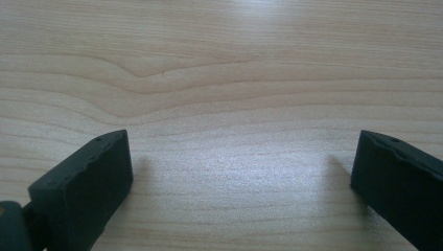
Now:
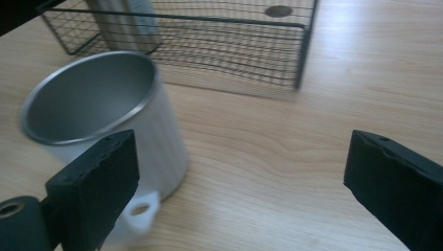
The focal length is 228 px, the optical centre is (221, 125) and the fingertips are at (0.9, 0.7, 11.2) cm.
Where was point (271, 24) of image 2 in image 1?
out of view
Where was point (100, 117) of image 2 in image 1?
out of view
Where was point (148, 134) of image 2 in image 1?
out of view
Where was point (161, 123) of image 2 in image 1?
out of view
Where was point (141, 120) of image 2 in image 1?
out of view
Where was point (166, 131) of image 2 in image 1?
out of view
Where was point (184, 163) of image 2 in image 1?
out of view
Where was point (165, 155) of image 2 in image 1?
out of view
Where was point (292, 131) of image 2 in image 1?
[145, 44]
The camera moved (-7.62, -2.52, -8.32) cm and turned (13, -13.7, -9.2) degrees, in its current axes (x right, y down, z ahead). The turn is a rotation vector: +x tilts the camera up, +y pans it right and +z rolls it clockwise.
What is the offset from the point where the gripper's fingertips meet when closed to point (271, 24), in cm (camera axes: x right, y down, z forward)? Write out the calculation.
In image 1: out of view, so can't triangulate
Depth by eye ≈ 21.8 cm
Right of the camera = (x - centre x) × depth / focal length = (271 - 221) × 21.8 / 228 = 4.8 cm
Down from the camera = (y - centre y) × depth / focal length = (24 - 125) × 21.8 / 228 = -9.7 cm
From the fingertips = (right, down, depth) - fingertips = (4.8, -9.7, 21.8) - (0.9, 0.7, 11.2) = (3.9, -10.4, 10.6) cm
Between the fingers? no
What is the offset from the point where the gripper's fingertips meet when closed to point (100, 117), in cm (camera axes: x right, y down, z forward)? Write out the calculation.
In image 1: out of view, so can't triangulate
Depth by eye ≈ 18.7 cm
Right of the camera = (x - centre x) × depth / focal length = (100 - 221) × 18.7 / 228 = -9.9 cm
Down from the camera = (y - centre y) × depth / focal length = (117 - 125) × 18.7 / 228 = -0.7 cm
From the fingertips = (right, down, depth) - fingertips = (-9.9, -0.7, 18.7) - (0.9, 0.7, 11.2) = (-10.8, -1.4, 7.5) cm
Between the fingers? no
